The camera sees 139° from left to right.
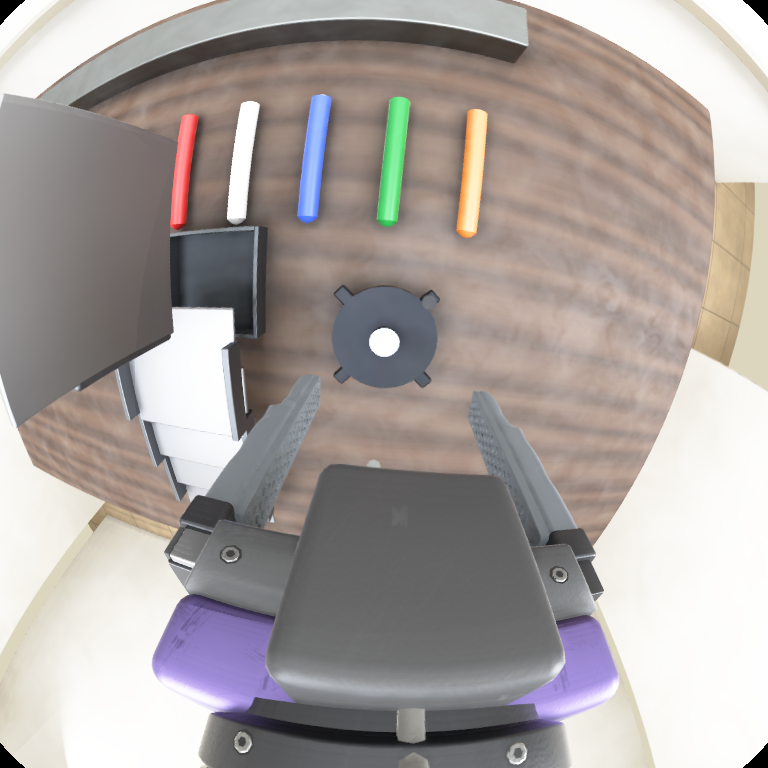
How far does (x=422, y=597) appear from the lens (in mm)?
29

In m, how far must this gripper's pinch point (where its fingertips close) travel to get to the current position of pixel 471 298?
0.163

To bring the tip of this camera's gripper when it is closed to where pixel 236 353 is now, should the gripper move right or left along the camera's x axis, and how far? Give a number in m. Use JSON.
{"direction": "left", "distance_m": 0.114}

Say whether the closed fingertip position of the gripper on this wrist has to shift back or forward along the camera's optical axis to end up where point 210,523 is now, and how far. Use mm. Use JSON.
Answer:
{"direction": "back", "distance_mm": 103}

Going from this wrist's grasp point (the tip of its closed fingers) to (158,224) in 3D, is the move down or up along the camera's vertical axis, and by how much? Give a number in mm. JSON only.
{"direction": "up", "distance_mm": 73}

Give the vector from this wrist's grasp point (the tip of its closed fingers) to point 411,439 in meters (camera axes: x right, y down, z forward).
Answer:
(0.024, 0.054, 0.178)

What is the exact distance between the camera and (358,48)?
179 millimetres

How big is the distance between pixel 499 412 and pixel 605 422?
0.302 meters

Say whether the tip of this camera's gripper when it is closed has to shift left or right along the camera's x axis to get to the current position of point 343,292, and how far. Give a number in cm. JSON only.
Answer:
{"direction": "left", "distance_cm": 4.0}

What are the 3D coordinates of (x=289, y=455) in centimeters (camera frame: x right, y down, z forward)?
(-3.6, 2.7, 11.5)

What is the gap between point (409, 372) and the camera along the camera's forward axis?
0.910 feet

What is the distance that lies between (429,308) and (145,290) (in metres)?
0.205

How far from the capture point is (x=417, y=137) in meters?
0.222

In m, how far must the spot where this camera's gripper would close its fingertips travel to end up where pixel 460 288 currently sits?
0.160

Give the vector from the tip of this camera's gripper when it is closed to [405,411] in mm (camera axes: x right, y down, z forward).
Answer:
(16, 22, 163)

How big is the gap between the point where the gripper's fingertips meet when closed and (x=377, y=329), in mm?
102

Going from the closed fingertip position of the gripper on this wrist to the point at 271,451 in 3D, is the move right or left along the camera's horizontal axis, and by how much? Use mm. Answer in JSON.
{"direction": "left", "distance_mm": 45}

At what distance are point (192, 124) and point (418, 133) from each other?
8.77 inches

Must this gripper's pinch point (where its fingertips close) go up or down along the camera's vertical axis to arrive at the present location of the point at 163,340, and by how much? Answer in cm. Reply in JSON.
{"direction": "up", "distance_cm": 2.6}

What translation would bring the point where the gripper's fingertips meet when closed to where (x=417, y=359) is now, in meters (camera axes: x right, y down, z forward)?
(0.023, -0.028, 0.104)
